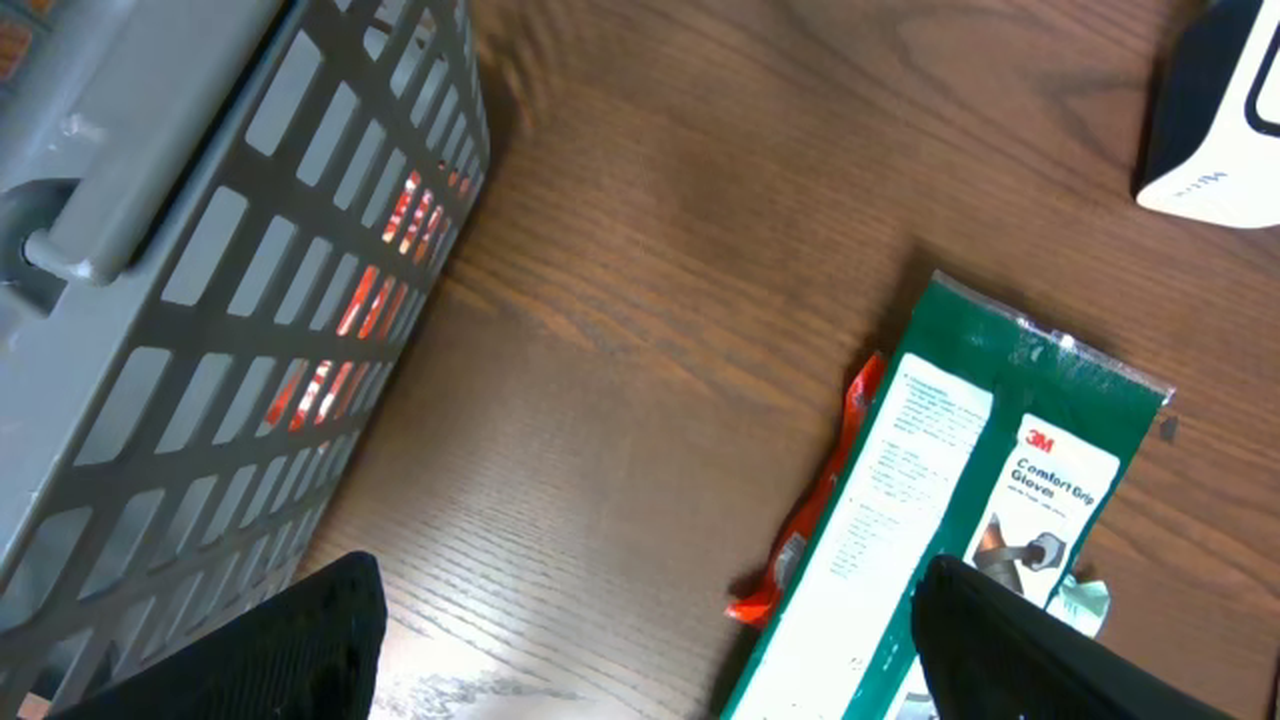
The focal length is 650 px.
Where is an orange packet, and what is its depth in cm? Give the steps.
Pixel: (753, 609)
Edge pixels: (744, 622), (885, 366)
Apparent span = √((885 - 744)² + (622 - 366)²) = 292 px
Actual span ≈ 16.1 cm
Distance = focal length × actual span / apparent span = 650 × 16.1 / 292 = 35.8 cm
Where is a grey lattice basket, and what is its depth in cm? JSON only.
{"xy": [193, 371], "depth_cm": 14.9}
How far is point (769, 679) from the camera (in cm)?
32.5
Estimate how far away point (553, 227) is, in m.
0.373
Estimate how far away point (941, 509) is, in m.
0.325
